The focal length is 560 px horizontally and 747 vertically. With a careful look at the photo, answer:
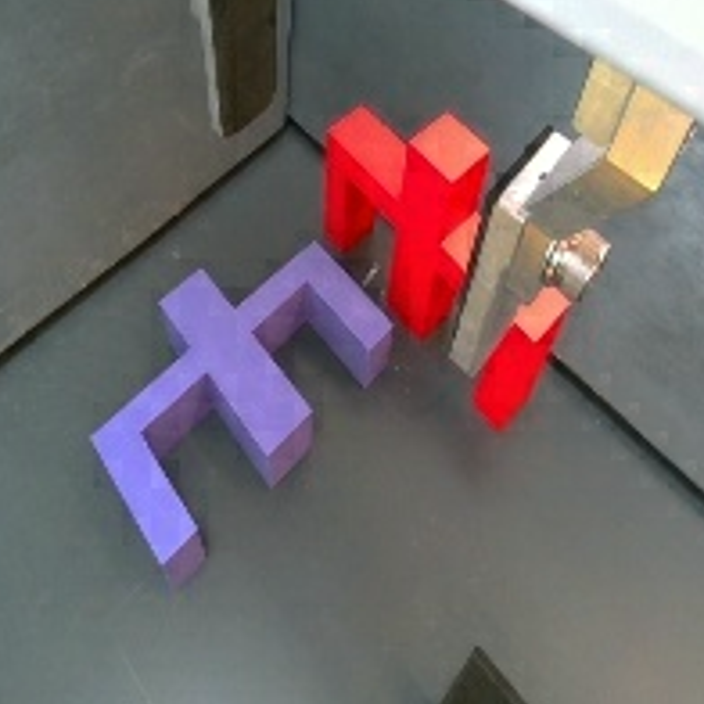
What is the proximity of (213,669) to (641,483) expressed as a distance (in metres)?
0.24

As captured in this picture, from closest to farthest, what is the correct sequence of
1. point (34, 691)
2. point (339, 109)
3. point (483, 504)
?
point (34, 691)
point (483, 504)
point (339, 109)

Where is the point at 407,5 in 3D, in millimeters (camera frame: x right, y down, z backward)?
(39, -182, -388)

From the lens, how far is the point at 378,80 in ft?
1.31

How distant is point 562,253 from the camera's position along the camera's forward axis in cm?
13.9

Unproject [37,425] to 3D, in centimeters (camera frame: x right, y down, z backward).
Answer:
(-18.0, 3.2, -31.1)

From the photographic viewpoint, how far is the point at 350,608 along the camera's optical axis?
28.2cm

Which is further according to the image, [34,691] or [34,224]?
[34,224]

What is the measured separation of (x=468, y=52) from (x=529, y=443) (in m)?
0.19

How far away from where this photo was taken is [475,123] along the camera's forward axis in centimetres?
36.8

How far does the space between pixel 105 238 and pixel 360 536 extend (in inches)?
8.44

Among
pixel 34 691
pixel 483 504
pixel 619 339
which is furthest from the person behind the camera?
pixel 619 339

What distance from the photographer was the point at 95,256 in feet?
1.15

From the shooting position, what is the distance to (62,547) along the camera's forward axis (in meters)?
0.28

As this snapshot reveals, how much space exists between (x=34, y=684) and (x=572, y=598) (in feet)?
0.86

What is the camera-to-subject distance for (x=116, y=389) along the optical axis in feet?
1.07

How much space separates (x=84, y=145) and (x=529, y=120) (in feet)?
0.92

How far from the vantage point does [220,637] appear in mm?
271

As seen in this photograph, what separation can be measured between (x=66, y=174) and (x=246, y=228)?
0.12 meters

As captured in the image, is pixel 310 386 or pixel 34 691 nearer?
pixel 34 691

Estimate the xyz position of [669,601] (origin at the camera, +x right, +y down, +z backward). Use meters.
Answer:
(0.159, 0.094, -0.296)

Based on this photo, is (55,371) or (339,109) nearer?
(55,371)

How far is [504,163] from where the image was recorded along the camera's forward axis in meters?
0.36
